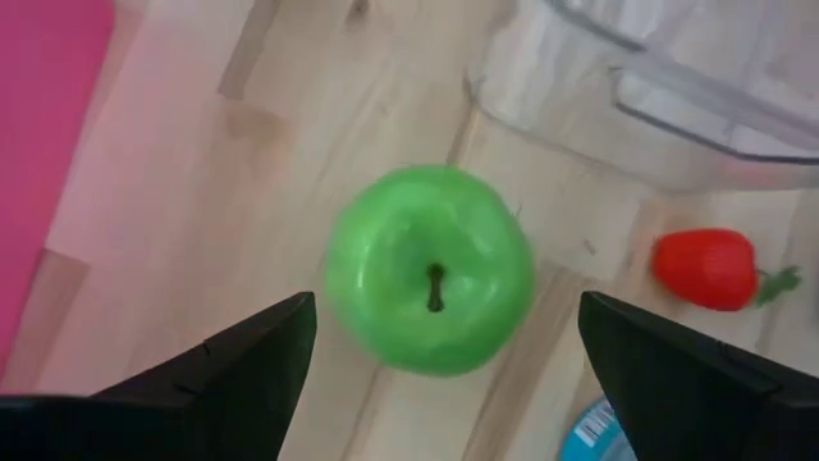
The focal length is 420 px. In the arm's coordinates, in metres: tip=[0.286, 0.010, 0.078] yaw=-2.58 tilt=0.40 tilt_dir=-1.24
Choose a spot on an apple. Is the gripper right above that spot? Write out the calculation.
Apple: pixel (431, 270)
Spot straight below the gripper: (436, 296)
Gap right in the picture ≈ -0.002 m
Gap up in the picture ≈ 0.008 m
Picture right, in the arm's axes = (cos(yaw), sin(yaw)) = (cos(-2.58), sin(-2.58)) = (-0.846, -0.533)
Picture up, in the arm's axes = (-sin(yaw), cos(yaw)) = (0.533, -0.846)
Move = gap right × picture right + gap up × picture up = -0.002 × (-0.846, -0.533) + 0.008 × (0.533, -0.846) = (0.006, -0.006) m
Target = tip + move = (0.286, 0.010) + (0.006, -0.006) = (0.292, 0.004) m
Length of the move = √(0.006² + (-0.006)²) = 0.008 m
Lined up (within 0.02 m)? 0.008 < 0.02, so yes
